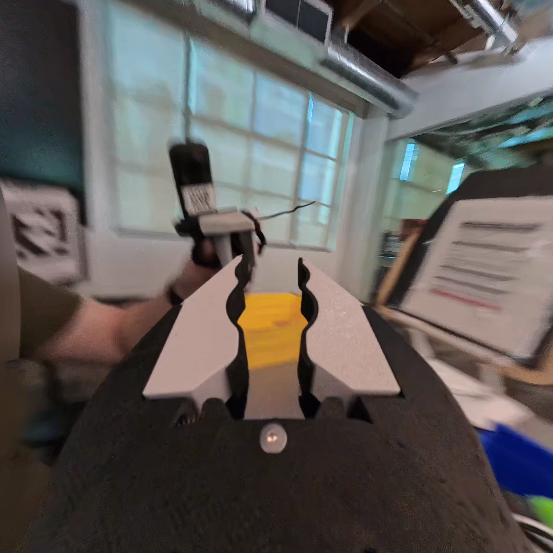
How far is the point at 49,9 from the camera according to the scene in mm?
970

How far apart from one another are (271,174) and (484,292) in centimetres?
309.9

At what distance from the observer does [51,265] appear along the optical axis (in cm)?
70.7

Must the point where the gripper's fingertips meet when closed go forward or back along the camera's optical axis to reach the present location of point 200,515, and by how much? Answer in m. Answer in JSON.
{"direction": "back", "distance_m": 0.113}

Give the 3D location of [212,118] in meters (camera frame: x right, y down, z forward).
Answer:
(-0.738, -1.834, 2.698)

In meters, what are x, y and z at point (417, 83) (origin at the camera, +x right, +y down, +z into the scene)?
(1.758, -2.417, 2.899)

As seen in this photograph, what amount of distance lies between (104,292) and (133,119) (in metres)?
1.848

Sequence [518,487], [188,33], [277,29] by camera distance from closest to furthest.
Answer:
[518,487] → [277,29] → [188,33]

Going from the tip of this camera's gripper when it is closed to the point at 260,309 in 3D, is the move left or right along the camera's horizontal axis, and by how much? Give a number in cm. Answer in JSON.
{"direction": "left", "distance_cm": 4.7}

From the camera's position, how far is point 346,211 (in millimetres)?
3740

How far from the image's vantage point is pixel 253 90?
2817 mm

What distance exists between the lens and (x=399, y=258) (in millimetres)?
609

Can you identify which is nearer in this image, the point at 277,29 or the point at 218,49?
the point at 277,29

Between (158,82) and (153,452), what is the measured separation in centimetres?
333.9

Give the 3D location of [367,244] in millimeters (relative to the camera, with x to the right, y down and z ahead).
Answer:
(1465, -521, 3730)

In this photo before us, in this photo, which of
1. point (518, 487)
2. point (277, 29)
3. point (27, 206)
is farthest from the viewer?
point (277, 29)

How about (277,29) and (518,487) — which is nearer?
(518,487)

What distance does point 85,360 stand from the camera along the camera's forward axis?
390mm

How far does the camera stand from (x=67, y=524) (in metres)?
0.040

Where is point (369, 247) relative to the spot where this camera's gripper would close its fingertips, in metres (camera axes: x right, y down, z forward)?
(1.492, -0.448, 3.581)

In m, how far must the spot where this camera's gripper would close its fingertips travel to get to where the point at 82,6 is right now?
3.395

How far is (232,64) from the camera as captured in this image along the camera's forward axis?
2649mm

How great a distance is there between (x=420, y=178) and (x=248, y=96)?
3447 mm

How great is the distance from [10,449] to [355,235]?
3769 mm

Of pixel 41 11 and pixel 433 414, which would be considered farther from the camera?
pixel 41 11

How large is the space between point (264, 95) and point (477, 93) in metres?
2.278

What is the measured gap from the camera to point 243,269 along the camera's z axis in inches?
4.82
